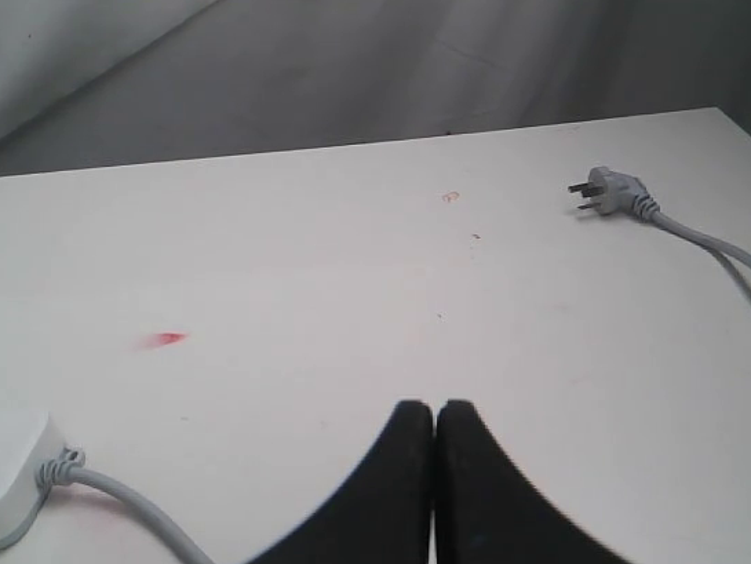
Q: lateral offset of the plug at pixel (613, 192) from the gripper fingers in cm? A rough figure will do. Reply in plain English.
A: From here, 14 cm right.
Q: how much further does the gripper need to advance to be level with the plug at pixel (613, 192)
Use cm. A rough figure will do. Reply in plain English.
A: The plug at pixel (613, 192) is 40 cm ahead.
